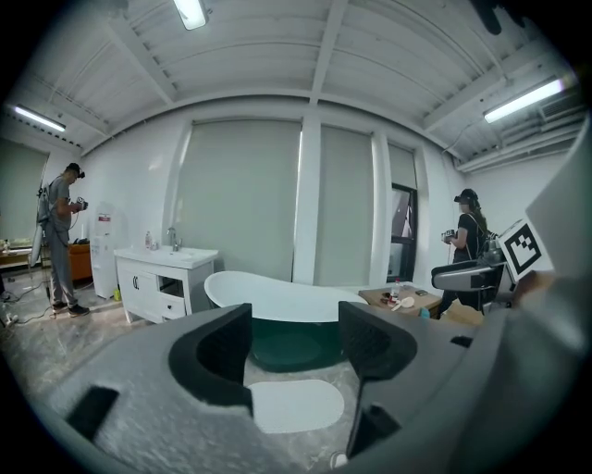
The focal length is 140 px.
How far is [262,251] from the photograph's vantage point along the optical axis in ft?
5.100

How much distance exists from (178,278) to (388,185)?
2346mm

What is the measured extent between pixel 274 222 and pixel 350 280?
3.918ft

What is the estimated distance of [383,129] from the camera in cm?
150.5

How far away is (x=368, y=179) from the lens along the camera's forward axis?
5.545 ft

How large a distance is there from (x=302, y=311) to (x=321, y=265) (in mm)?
581

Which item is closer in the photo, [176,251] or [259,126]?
[176,251]

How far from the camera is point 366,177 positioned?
168.7 cm

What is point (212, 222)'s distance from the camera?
1496mm

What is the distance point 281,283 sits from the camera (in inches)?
53.69

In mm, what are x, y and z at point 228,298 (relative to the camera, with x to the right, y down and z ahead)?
(-573, 523, 1045)

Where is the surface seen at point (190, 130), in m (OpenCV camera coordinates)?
(-1.527, -1.515, 1.426)

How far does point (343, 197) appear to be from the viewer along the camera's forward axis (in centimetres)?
165.3

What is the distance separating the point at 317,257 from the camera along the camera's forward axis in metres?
1.627

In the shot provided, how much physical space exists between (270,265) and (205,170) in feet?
4.703

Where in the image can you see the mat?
(297,405)

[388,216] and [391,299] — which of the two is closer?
[391,299]

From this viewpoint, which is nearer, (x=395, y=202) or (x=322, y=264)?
(x=322, y=264)
